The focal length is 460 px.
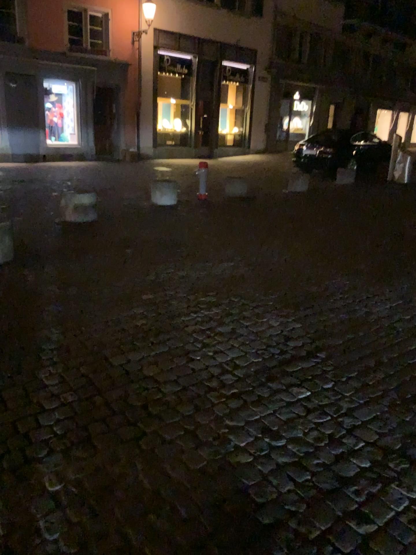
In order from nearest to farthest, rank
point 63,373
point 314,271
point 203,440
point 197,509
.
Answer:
point 197,509 < point 203,440 < point 63,373 < point 314,271

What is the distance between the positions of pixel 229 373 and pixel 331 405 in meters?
0.57

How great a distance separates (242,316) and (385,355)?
985mm

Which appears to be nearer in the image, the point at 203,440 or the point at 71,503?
the point at 71,503

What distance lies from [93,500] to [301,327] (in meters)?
1.86

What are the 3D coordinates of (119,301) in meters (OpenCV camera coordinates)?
(-0.67, 0.23, 3.51)

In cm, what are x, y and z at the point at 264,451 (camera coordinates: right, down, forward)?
(24, 76, 197)

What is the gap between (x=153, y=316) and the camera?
3264 mm

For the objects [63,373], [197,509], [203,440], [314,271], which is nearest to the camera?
[197,509]

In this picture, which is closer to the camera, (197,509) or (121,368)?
(197,509)

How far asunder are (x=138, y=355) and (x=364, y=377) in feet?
4.22

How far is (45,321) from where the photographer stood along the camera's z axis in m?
3.16

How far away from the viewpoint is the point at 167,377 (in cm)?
252

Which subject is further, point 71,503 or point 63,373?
point 63,373

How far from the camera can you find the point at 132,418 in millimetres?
2164

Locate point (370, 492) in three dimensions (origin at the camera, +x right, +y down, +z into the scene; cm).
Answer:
(62, 84, 177)

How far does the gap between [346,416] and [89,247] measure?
3.44m

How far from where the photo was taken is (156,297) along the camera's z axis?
142 inches

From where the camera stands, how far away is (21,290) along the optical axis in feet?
12.2

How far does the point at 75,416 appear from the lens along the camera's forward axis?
2166 mm

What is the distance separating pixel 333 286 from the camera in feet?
13.0

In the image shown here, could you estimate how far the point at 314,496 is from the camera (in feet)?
5.70

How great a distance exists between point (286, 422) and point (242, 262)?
2.54 metres
